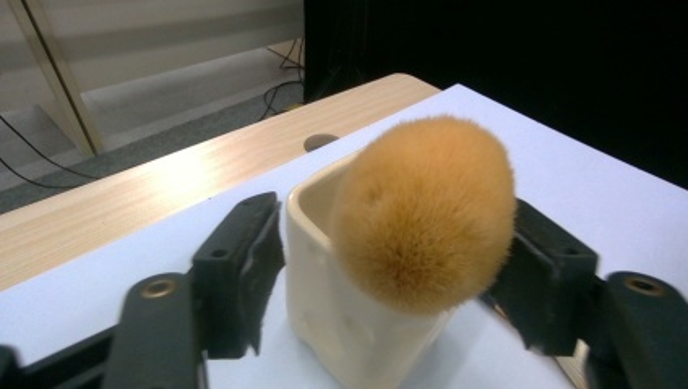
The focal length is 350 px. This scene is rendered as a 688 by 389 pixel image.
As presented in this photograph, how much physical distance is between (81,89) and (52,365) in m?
1.421

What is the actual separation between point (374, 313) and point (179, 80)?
5.305ft

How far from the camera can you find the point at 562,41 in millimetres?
664

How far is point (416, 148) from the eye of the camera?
7.1 centimetres

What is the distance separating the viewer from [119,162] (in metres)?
1.313

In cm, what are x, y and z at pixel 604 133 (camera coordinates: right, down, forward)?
(48.1, -11.3, 64.6)

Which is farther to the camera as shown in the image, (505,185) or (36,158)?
(36,158)

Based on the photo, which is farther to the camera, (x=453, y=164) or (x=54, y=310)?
(x=54, y=310)

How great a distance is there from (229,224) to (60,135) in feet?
4.909

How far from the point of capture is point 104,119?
1.345 m

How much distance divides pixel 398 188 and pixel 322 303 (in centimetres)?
10.4

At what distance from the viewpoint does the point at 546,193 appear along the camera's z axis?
35.1cm

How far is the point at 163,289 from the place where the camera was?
2.64 inches

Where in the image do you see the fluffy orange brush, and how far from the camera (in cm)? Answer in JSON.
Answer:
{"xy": [422, 213], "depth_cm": 6.6}

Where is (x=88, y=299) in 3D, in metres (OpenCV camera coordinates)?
(-0.162, 0.066, 0.220)

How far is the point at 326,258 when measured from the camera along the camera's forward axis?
13.8 centimetres

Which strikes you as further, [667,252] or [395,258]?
[667,252]

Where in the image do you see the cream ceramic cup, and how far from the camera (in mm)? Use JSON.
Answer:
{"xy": [325, 276], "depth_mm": 144}

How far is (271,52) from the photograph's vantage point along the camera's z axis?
1778mm
